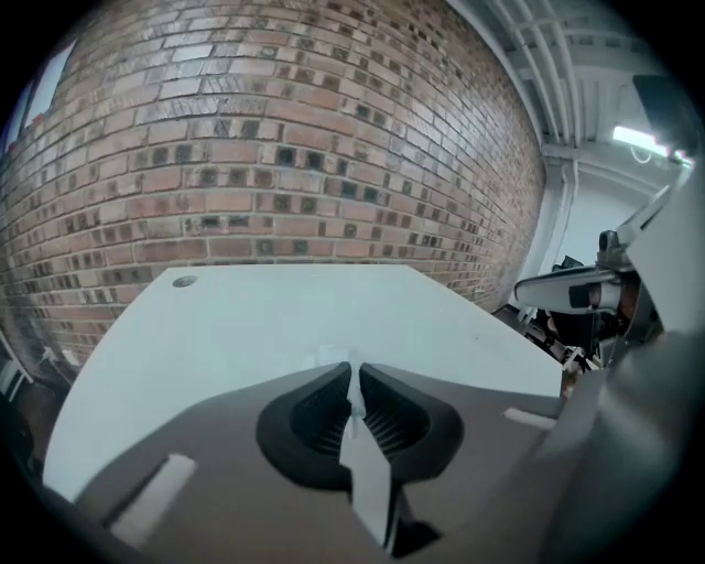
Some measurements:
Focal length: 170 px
Checking the point at (410, 318) against the tabletop at pixel (274, 320), the one with less depth is the tabletop at pixel (274, 320).
The camera's distance to the point at (285, 235) comes out to 43 cm.
The camera's distance to the point at (498, 320) comes out to 35 cm.
Looking through the camera, the point at (223, 243) is about 36 cm away.
The distance of the point at (285, 235) from the tabletop at pixel (274, 320) is about 27 cm.
The range from the camera to the point at (422, 250) is 70 cm.
The point at (410, 318) and the point at (498, 320) are 28 cm apart.
